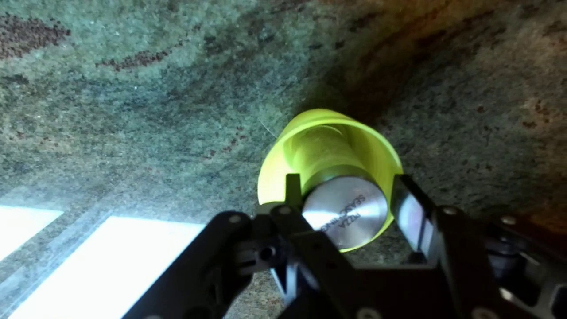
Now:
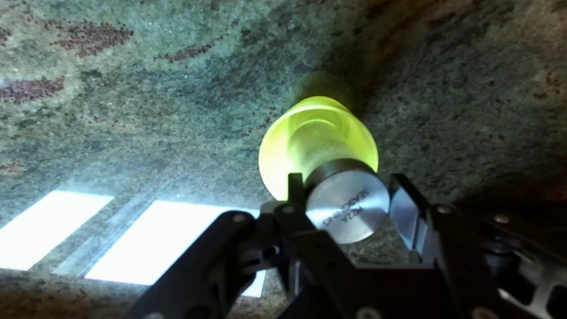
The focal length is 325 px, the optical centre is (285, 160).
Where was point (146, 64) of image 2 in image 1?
[86, 71]
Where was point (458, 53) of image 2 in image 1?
[446, 75]
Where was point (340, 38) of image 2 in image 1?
[319, 52]
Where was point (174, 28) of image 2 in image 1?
[122, 30]
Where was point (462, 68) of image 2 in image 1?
[450, 91]
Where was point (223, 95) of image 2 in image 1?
[180, 112]
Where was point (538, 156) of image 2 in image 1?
[525, 188]
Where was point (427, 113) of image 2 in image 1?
[412, 139]
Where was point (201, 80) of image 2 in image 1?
[155, 93]
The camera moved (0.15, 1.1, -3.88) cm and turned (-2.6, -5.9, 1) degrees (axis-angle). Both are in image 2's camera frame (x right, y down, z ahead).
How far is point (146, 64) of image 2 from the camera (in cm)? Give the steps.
Match in image 1: (86, 71)
Lens distortion: small
Without the rotation = (86, 71) rotated by (2.6, 5.9, -1) degrees = (126, 63)
Parallax in x = 126 - 146 = -20 px
Pixels from centre = 126 - 285 = -159 px
Depth = (focal length * move right - pixels from centre * move ahead) / parallax = (325 * 0.15 - (-159) * (-3.88)) / (-20) = (48.75 - 616.92) / (-20) = -568.17 / (-20) = 28.4 cm
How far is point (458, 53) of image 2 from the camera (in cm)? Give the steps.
Match in image 1: (446, 75)
Lens distortion: small
Without the rotation = (446, 75) rotated by (2.6, 5.9, -1) degrees = (491, 50)
Parallax in x = 491 - 458 = 33 px
Pixels from centre = 491 - 285 = 206 px
Depth = (focal length * move right - pixels from centre * move ahead) / parallax = (325 * 0.15 - 206 * (-3.88)) / 33 = (48.75 - (-799.28)) / 33 = 848.03 / 33 = 25.7 cm
